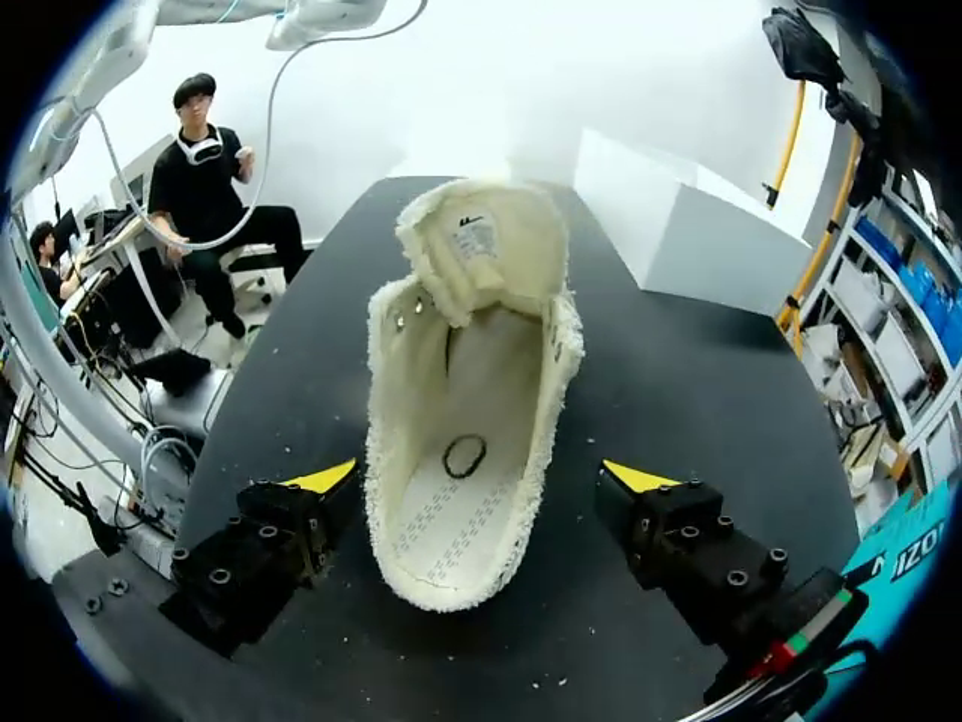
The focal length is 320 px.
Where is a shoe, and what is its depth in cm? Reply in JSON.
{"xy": [475, 349], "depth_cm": 24.4}
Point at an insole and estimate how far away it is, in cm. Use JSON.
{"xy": [453, 519], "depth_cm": 15.7}
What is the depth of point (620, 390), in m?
0.24
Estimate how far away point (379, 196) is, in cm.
49.3
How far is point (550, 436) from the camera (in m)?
0.13
